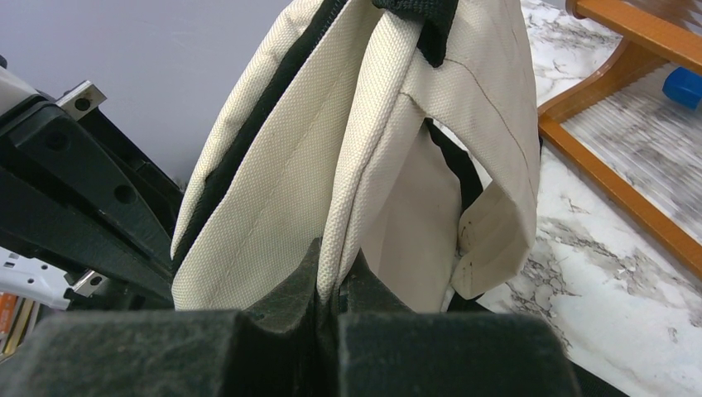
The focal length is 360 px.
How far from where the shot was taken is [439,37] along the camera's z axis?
0.10m

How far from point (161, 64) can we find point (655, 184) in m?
0.70

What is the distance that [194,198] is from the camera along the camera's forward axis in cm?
12.2

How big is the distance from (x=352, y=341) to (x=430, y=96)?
88mm

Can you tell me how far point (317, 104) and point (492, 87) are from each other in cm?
6.1

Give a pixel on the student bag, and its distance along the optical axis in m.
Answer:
[273,181], 0.121 m

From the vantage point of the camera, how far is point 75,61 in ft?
1.77

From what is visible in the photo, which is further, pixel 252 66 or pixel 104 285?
pixel 104 285

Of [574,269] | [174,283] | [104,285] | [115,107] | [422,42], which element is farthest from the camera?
[115,107]

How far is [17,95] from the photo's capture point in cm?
14.8

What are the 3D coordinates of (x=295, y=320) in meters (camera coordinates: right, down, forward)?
(-0.011, 0.022, 0.067)

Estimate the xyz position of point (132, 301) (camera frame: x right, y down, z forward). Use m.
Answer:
(-0.280, 0.128, 0.453)

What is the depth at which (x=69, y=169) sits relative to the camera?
151mm

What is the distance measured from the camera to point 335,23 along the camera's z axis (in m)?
0.11

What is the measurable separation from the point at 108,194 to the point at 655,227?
0.42m

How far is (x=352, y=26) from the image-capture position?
0.11 metres

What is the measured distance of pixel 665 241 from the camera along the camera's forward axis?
1.039 feet

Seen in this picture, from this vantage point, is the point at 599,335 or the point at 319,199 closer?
the point at 319,199
